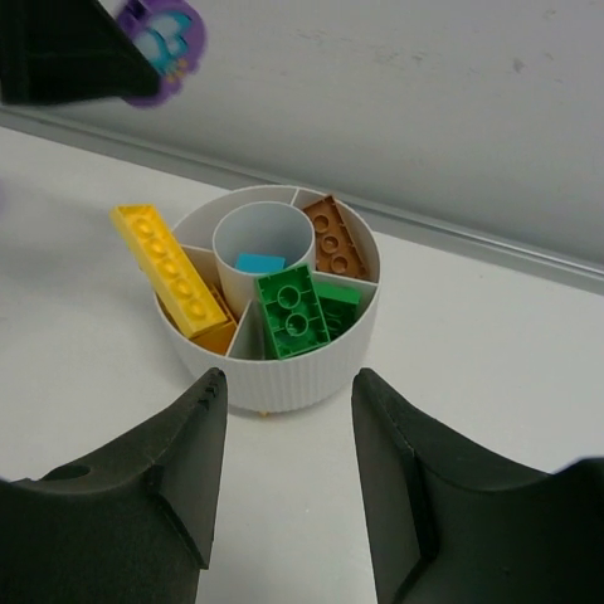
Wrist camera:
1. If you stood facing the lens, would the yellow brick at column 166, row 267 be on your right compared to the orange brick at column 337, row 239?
yes
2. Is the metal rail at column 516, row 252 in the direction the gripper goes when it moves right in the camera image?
yes
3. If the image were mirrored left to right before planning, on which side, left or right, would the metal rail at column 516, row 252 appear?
left
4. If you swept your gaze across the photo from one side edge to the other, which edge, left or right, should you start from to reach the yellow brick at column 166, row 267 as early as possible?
left
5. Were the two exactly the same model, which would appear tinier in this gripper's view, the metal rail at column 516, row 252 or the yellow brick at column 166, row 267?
the metal rail
